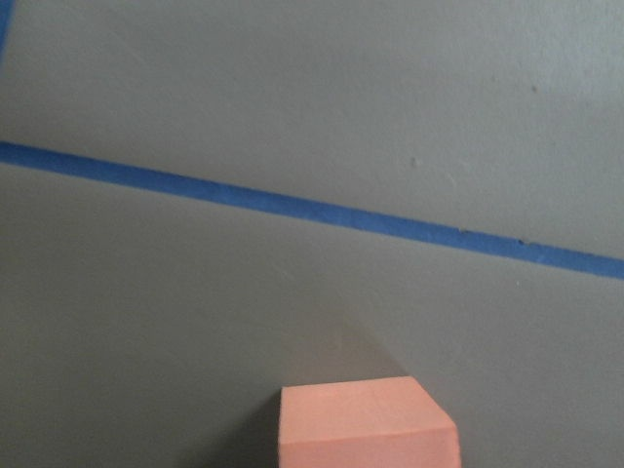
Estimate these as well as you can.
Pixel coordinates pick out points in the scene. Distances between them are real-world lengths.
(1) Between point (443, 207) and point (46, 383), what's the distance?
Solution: 18.2 cm
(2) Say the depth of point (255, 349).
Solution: 19.2 cm
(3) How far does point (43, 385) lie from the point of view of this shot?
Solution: 18.7 cm
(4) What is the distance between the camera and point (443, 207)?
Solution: 19.6 cm
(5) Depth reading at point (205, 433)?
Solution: 18.9 cm
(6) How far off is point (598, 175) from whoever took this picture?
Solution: 20.0 cm
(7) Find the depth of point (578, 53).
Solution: 20.0 cm
